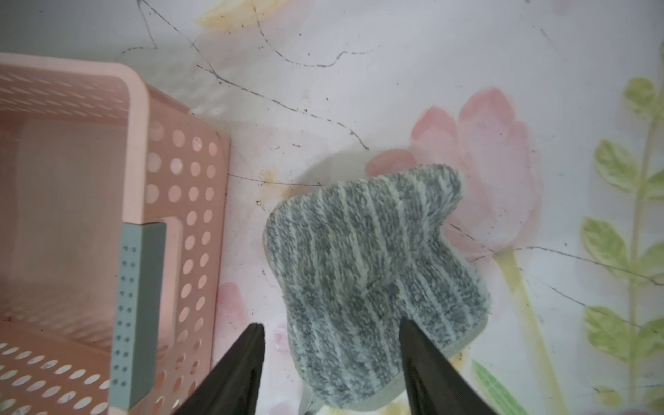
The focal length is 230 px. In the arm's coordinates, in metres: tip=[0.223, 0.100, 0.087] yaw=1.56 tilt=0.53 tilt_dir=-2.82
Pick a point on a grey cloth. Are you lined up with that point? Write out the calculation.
Grey cloth: at (367, 265)
Going straight down, the gripper lands at: (339, 308)
Gap right in the picture: about 0.015 m
Gap up in the picture: about 0.022 m
Picture right, in the arm's axes = (cos(yaw), sin(yaw)) = (cos(1.56), sin(1.56)) = (0.011, 1.000)
Picture up, in the arm's axes = (-sin(yaw), cos(yaw)) = (-1.000, 0.011)
Move = gap right * picture right + gap up * picture up = 0.015 * (0.011, 1.000) + 0.022 * (-1.000, 0.011) = (-0.022, 0.015) m
Goal = tip + move = (0.223, 0.100) + (-0.022, 0.015) = (0.201, 0.115) m
Length of the move = sqrt((-0.022)^2 + 0.015^2) = 0.027 m
Lined up (within 0.02 m)? 0.027 >= 0.02, so no
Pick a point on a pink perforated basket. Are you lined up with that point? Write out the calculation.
Pink perforated basket: at (109, 157)
Going straight down, the gripper lands at: (339, 308)
Gap right in the picture: about -0.211 m
Gap up in the picture: about 0.089 m
Picture right, in the arm's axes = (cos(yaw), sin(yaw)) = (cos(1.56), sin(1.56)) = (0.011, 1.000)
Picture up, in the arm's axes = (-sin(yaw), cos(yaw)) = (-1.000, 0.011)
Move = gap right * picture right + gap up * picture up = -0.211 * (0.011, 1.000) + 0.089 * (-1.000, 0.011) = (-0.091, -0.210) m
Goal = tip + move = (0.223, 0.100) + (-0.091, -0.210) = (0.132, -0.110) m
Length of the move = sqrt((-0.091)^2 + (-0.210)^2) = 0.229 m
Lined up (within 0.02 m)? 0.229 >= 0.02, so no
